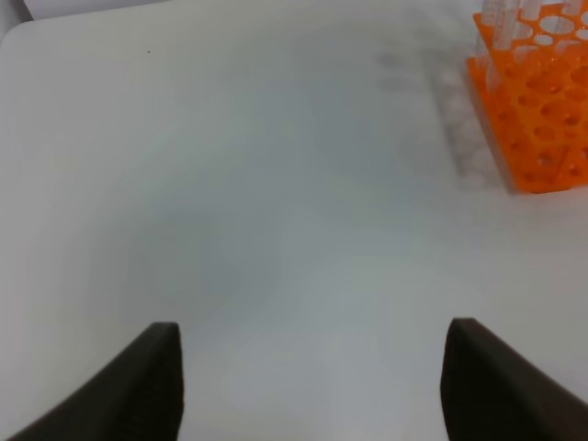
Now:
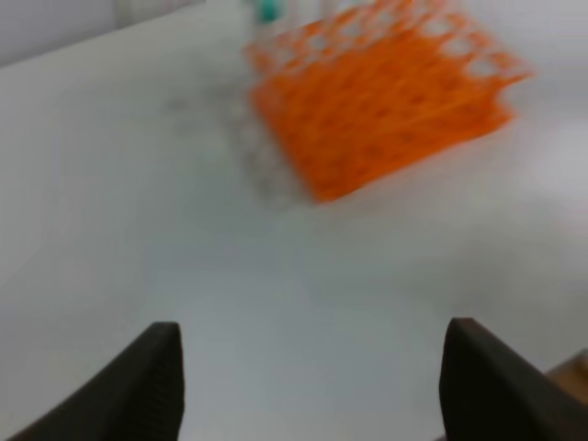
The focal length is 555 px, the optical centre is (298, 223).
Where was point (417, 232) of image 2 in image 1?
out of view
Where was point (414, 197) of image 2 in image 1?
out of view
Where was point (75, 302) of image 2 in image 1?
[258, 230]
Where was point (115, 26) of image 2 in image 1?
out of view
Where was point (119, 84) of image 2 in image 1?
[339, 31]
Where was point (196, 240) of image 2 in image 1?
[380, 200]
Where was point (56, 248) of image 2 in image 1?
[251, 176]
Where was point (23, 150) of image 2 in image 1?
[240, 79]
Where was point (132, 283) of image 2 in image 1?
[312, 226]
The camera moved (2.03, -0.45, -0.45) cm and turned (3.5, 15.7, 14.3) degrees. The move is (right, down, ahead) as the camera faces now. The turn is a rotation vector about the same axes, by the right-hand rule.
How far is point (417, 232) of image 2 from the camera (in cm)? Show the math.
Same point in image 1: out of view, so can't triangulate
Estimated depth ≈ 38.7 cm
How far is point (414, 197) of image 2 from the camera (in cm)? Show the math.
Same point in image 1: out of view, so can't triangulate
Estimated depth ≈ 41.1 cm
